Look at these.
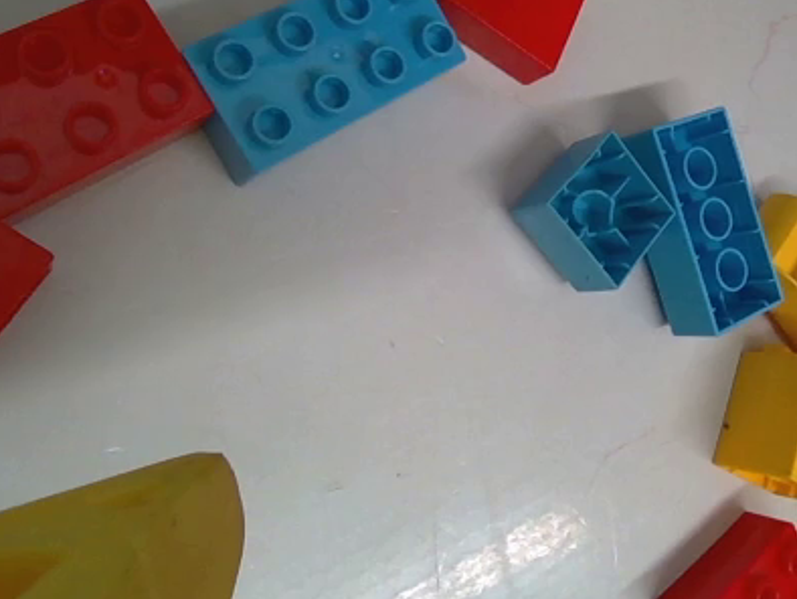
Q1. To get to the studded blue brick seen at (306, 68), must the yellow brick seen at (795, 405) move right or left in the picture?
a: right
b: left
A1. b: left

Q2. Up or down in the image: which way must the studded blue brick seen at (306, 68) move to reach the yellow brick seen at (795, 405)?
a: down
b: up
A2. a: down

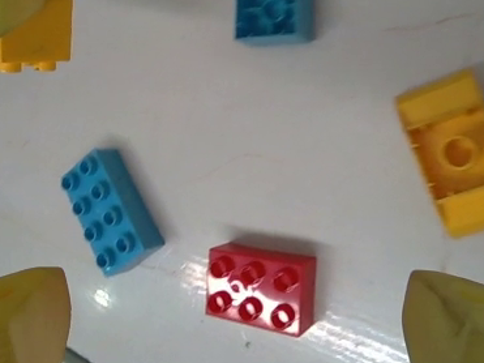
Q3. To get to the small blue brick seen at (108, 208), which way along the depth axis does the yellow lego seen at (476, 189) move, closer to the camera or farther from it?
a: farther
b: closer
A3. a: farther

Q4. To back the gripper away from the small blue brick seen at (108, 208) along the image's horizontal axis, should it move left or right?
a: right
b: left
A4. a: right

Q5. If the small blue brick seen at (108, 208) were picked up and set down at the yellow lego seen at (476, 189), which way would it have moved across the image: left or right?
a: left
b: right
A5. b: right

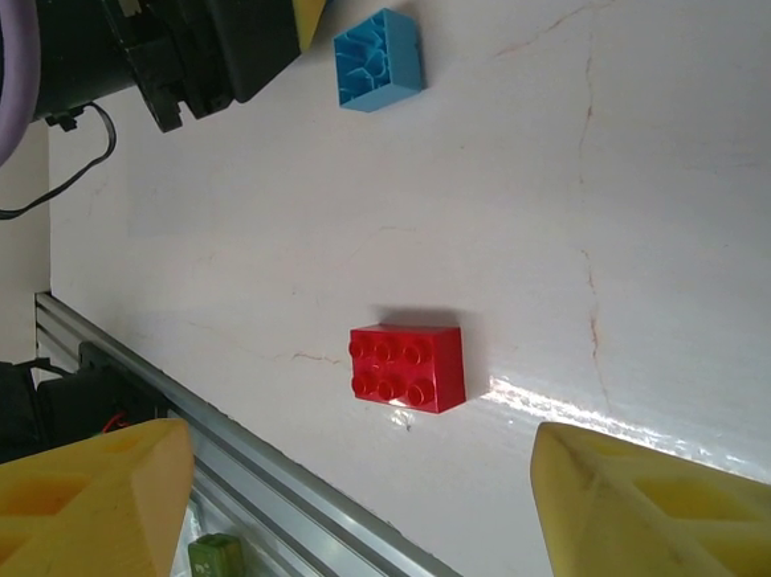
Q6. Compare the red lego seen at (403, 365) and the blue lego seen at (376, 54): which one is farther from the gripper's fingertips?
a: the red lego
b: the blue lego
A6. b: the blue lego

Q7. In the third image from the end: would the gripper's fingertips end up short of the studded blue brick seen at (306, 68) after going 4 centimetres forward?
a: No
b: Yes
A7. b: Yes

